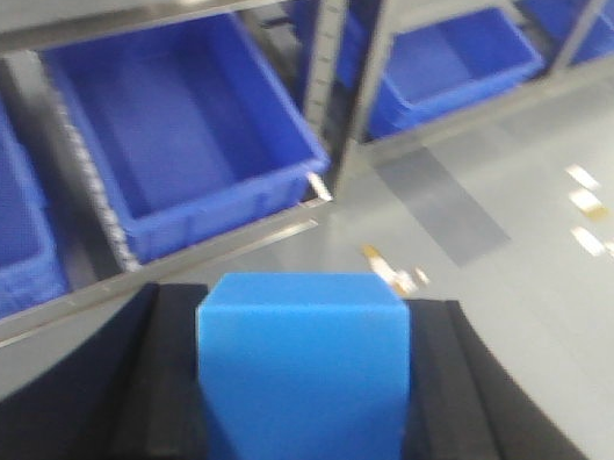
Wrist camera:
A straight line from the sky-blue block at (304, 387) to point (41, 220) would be eighty-four centimetres long.
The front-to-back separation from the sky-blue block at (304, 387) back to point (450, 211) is one hundred thirty-three centimetres.
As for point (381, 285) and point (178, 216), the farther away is point (178, 216).
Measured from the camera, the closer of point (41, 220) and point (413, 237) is point (41, 220).
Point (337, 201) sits one hundred thirty-five centimetres from the camera.
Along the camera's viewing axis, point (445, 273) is one hundred thirty-three centimetres out.
